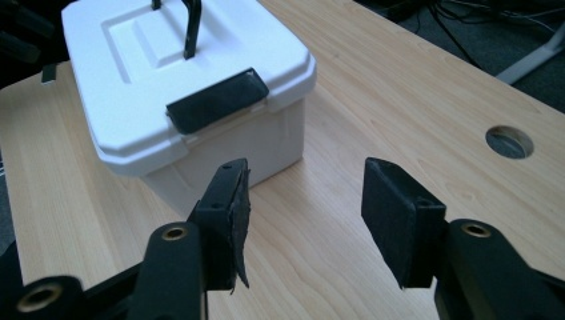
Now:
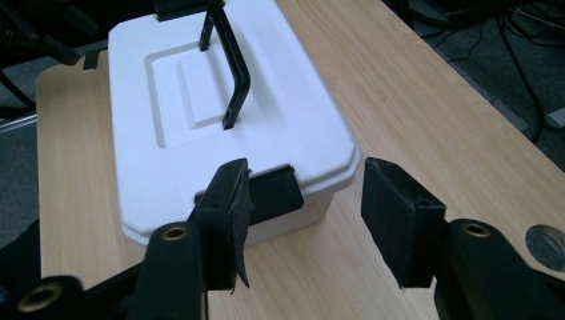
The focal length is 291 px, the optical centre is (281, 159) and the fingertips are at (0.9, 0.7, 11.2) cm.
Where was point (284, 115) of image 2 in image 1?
[238, 39]
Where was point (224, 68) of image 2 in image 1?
[178, 17]
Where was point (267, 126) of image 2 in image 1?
[225, 49]
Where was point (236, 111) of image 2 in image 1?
[194, 38]
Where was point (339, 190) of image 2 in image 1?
[303, 93]
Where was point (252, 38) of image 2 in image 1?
out of view
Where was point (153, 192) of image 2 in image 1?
[125, 116]
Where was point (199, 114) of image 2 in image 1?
[160, 53]
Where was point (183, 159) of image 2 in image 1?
[150, 87]
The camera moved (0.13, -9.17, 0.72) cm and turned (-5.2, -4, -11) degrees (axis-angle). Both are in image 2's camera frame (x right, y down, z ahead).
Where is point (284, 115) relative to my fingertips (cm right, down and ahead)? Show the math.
In image 1: (238, 39)
Lens distortion: small
With the camera's turn undone = (238, 39) rotated by (5.2, 4, 11) degrees = (284, 3)
Parallax in y = 3 - 115 = -112 px
Pixels from centre = 3 - 159 = -156 px
Depth = (focal length * move down - pixels from centre * move ahead) / parallax = (291 * (-9.17) - (-156) * 0.72) / (-112) = (-2668.47 - (-112.32)) / (-112) = -2556.15 / (-112) = 22.8 cm
Right of the camera = (x - centre x) * depth / focal length = (284 - 281) * 22.8 / 291 = 0.2 cm
Down from the camera = (y - centre y) * depth / focal length = (115 - 159) * 22.8 / 291 = -3.4 cm
Offset = (right, down, depth) - fingertips = (0.2, -3.4, 22.8) - (0.9, 0.7, 11.2) = (-0.7, -4.1, 11.6) cm
Between the fingers? no
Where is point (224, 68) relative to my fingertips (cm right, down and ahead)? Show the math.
In image 1: (178, 17)
Lens distortion: small
With the camera's turn undone = (178, 17) rotated by (5.2, 4, 11) degrees = (228, -30)
Parallax in y = -30 - 68 = -98 px
Pixels from centre = -30 - 159 = -189 px
Depth = (focal length * move down - pixels from centre * move ahead) / parallax = (291 * (-9.17) - (-189) * 0.72) / (-98) = (-2668.47 - (-136.08)) / (-98) = -2532.39 / (-98) = 25.8 cm
Right of the camera = (x - centre x) * depth / focal length = (224 - 281) * 25.8 / 291 = -5.1 cm
Down from the camera = (y - centre y) * depth / focal length = (68 - 159) * 25.8 / 291 = -8.1 cm
Offset = (right, down, depth) - fingertips = (-5.1, -8.1, 25.8) - (0.9, 0.7, 11.2) = (-6.0, -8.8, 14.6) cm
Between the fingers? no
